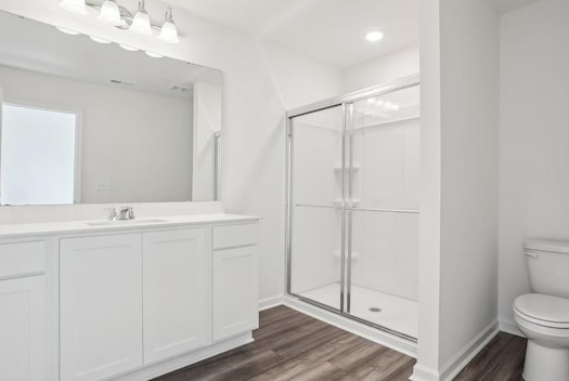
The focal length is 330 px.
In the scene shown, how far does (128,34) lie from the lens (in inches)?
90.1

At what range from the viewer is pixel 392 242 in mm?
2900

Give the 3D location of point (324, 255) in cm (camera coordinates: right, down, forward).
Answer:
(39, 63, 313)

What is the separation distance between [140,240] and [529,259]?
2432 millimetres

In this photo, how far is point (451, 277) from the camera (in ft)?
5.96

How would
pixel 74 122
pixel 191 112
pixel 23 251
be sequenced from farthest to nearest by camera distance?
pixel 191 112 → pixel 74 122 → pixel 23 251

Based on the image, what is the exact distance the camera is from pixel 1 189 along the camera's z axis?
190 cm

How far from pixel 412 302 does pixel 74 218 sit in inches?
103

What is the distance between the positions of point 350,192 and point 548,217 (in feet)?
4.67

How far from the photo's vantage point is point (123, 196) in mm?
2271

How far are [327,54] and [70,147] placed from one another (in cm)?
240

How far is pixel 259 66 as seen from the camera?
296 cm

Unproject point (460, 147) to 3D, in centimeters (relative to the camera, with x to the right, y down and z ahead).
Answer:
(106, -26, 189)

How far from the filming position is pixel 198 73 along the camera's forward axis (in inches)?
103

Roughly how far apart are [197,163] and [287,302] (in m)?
1.50

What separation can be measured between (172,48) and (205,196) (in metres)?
1.13

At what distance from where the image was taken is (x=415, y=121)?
8.53 feet

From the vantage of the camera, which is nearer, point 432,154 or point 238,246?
point 432,154

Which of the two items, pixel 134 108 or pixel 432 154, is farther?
pixel 134 108

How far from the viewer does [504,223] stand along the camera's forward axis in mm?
2379

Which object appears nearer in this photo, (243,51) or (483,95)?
(483,95)

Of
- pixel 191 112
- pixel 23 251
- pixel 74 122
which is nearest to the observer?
pixel 23 251

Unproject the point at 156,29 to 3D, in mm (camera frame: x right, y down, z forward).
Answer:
(-894, -1136, 2370)
